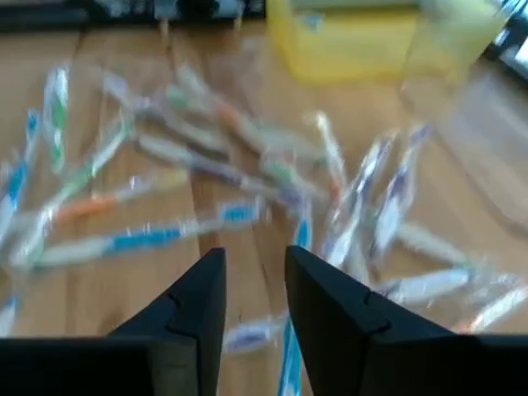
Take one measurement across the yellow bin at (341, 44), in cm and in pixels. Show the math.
Physical size ≈ 25.8 cm
Opposite edges: (274, 41), (490, 41)
Apparent size = 490 - 274 = 216 px
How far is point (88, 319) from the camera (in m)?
0.23
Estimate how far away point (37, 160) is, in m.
0.33
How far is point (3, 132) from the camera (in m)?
0.36
